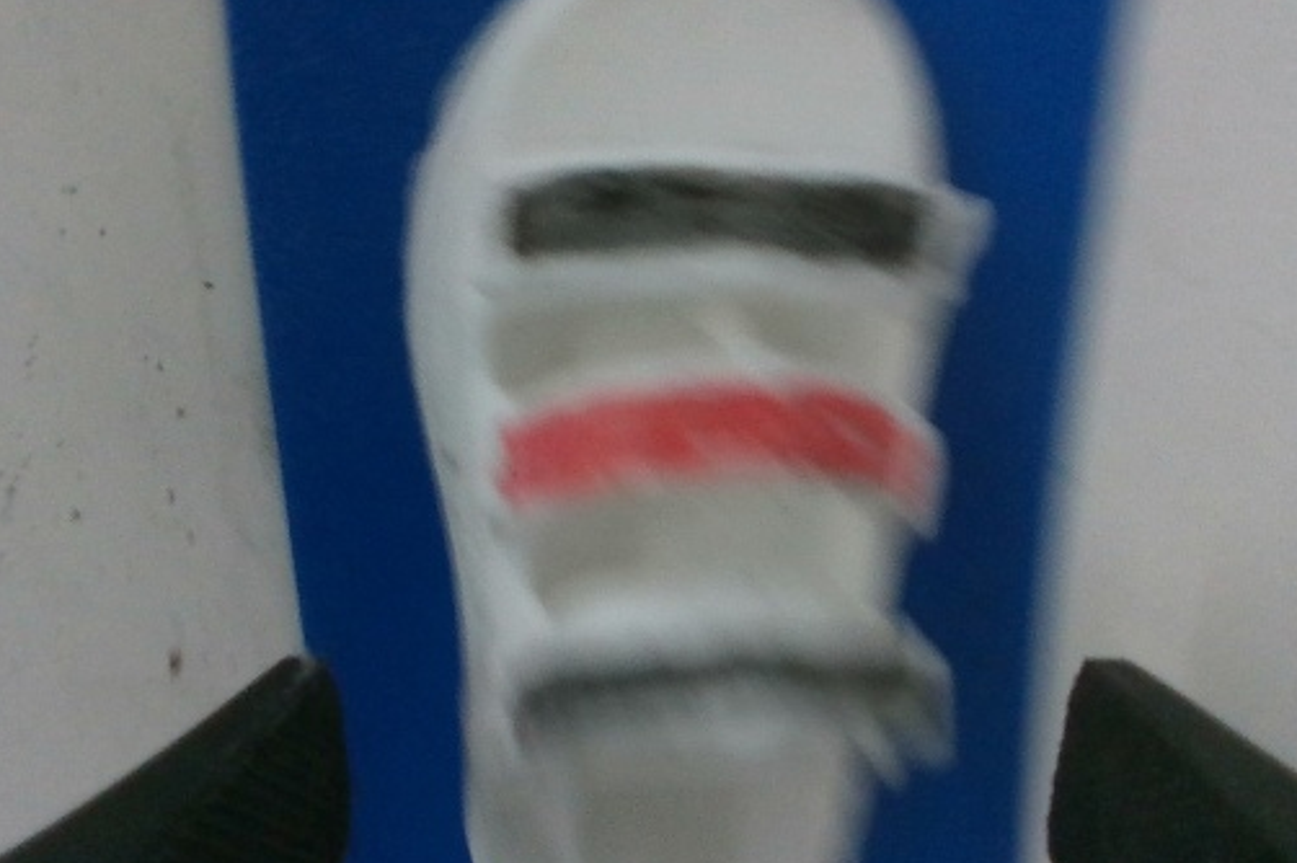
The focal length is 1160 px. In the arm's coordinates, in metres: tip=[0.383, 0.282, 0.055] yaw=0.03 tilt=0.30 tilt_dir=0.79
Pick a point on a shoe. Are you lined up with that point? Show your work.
Shoe: pixel (701, 326)
Where the gripper would land: (664, 734)
Gap right in the image ≈ 0.007 m
Gap up in the image ≈ 0.045 m
Image right, in the arm's axes = (cos(yaw), sin(yaw)) = (cos(0.03), sin(0.03)) = (1.000, 0.030)
Image up, in the arm's axes = (-sin(yaw), cos(yaw)) = (-0.030, 1.000)
Move = gap right × image right + gap up × image up = 0.007 × (1.000, 0.030) + 0.045 × (-0.030, 1.000) = (0.006, 0.045) m
Goal = tip + move = (0.383, 0.282) + (0.006, 0.045) = (0.389, 0.327) m
Length of the move = √(0.006² + 0.045²) = 0.045 m
Lined up (within 0.02 m)? 0.045 ≥ 0.02, so no
